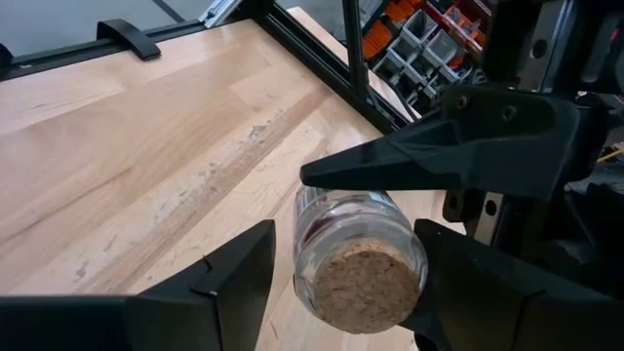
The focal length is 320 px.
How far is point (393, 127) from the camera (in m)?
0.53
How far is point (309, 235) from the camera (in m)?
0.09
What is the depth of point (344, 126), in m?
0.48
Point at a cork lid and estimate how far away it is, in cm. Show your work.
Location: (365, 286)
Endpoints: (312, 285), (418, 285)
Size in pixels = 418 - 312 = 106 px
True size ≈ 2.8 cm
Distance = focal length * true size / size in pixels = 320 * 2.8 / 106 = 8.5 cm
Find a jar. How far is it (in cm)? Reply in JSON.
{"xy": [361, 257], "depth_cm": 8.0}
